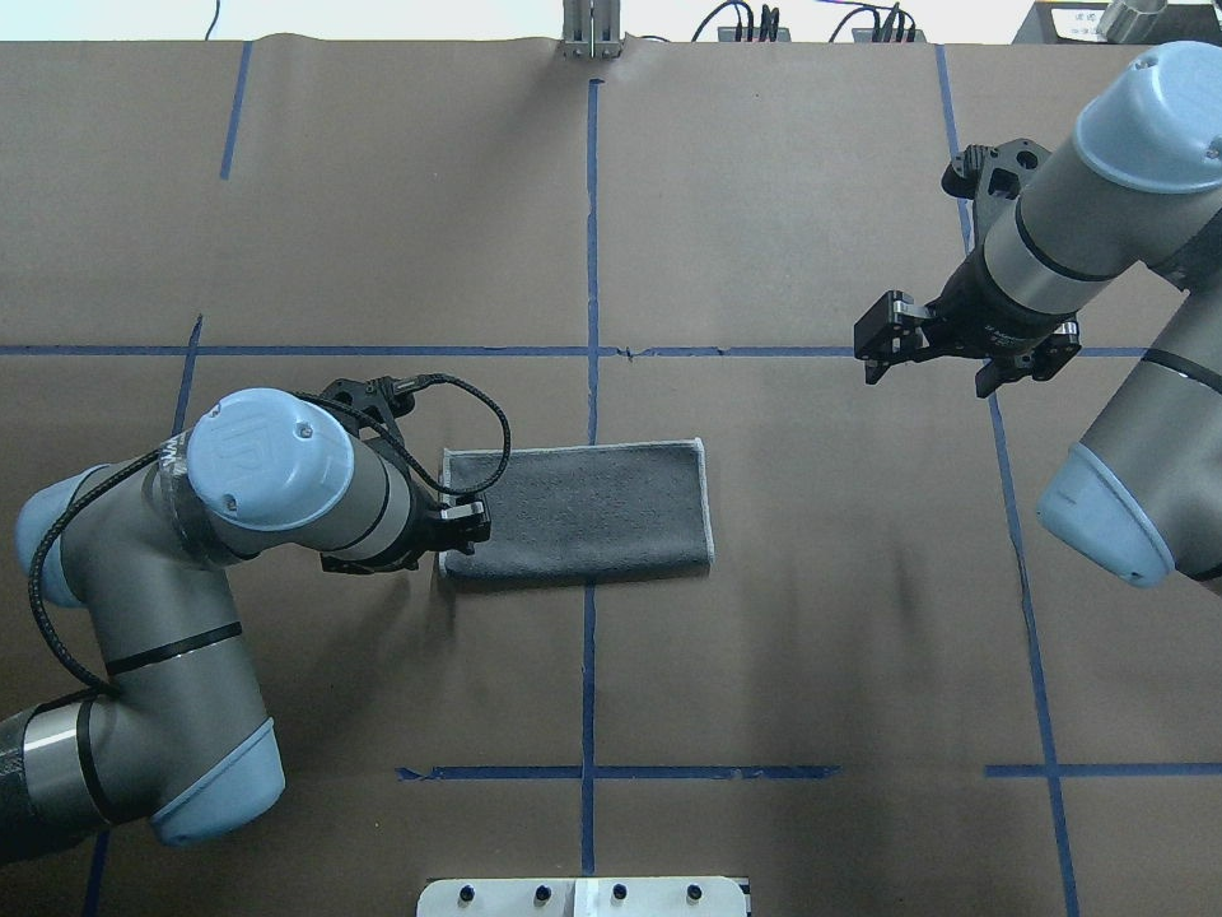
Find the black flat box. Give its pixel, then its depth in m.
(1045, 23), 1.111 m
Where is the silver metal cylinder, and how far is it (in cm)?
(1124, 22), 107.9 cm
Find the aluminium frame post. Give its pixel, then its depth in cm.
(591, 28), 99.0 cm
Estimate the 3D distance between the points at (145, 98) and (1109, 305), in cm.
107.5
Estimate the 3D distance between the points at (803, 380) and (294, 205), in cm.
56.8
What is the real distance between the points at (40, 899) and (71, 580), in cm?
38.6
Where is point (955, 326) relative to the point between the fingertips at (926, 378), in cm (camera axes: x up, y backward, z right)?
2.5, 11.8, -2.2
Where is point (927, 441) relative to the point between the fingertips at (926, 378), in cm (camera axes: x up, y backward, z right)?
-4.8, -14.3, 5.2
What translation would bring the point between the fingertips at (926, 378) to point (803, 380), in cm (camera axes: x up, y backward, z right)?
1.4, -16.8, -6.3
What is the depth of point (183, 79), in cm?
101.9
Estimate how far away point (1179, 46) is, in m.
0.426
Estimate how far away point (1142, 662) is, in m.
0.793
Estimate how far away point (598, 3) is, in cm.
96.2
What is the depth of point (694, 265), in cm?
93.4
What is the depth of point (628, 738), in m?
0.763
